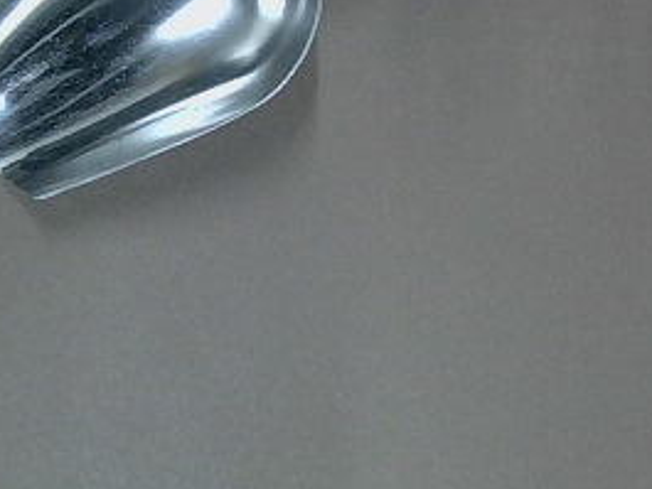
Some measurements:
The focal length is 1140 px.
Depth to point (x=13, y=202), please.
approx. 41.9 centimeters
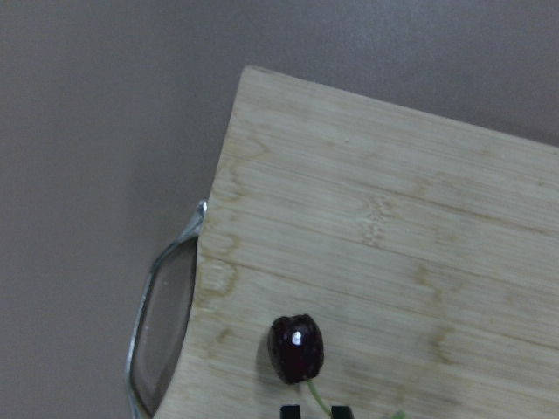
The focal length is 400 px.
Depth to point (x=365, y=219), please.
approx. 17.6 centimeters
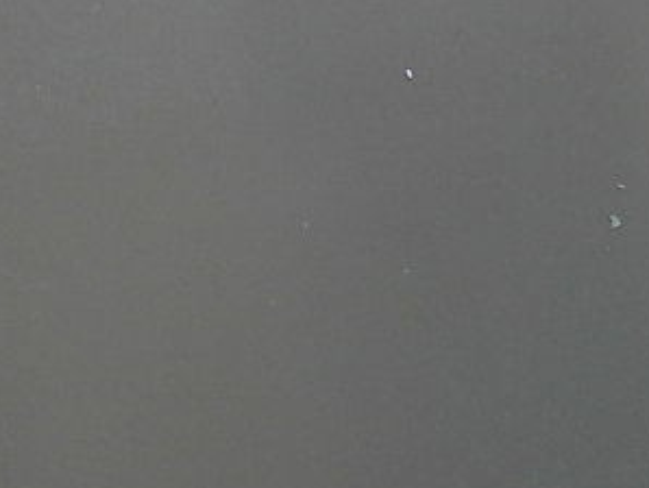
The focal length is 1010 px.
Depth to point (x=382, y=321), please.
approx. 37.5 centimeters
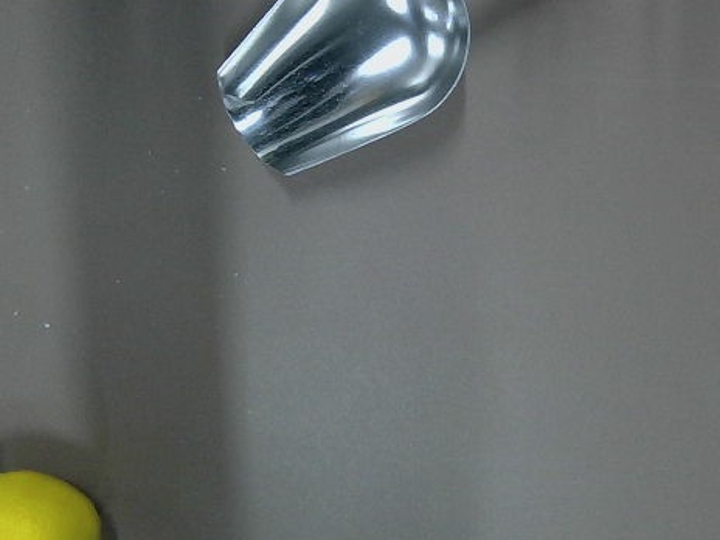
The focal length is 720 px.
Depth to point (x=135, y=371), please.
approx. 44.8 centimeters
